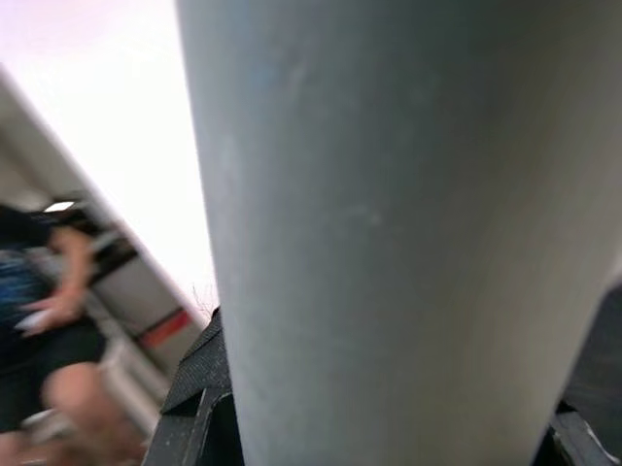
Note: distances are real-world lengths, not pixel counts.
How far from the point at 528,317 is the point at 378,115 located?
0.03 meters

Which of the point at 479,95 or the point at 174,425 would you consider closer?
the point at 479,95

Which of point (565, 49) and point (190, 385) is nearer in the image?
point (565, 49)

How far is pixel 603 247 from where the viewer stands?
47mm

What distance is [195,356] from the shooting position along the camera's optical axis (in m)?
0.07

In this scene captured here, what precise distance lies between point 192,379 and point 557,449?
6.1 cm

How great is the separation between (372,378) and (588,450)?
41 mm

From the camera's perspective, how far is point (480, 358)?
49 millimetres

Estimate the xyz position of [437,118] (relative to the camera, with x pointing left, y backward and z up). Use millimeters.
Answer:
(-12, -39, 11)

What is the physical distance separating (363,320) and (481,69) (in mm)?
30

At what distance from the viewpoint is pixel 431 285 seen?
0.04 metres

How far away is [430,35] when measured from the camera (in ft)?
0.12

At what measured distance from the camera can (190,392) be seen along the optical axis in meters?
0.07

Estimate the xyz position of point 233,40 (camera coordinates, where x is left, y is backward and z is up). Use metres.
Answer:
(0.009, -0.042, 0.021)

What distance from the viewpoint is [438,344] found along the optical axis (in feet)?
0.16

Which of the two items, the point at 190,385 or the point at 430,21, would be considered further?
the point at 190,385

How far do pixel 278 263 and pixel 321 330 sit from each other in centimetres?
1.0

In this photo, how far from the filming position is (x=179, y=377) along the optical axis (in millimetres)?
70

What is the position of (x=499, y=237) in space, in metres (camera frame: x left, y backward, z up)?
(-0.020, -0.042, -0.001)

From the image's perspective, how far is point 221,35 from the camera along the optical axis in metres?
0.04
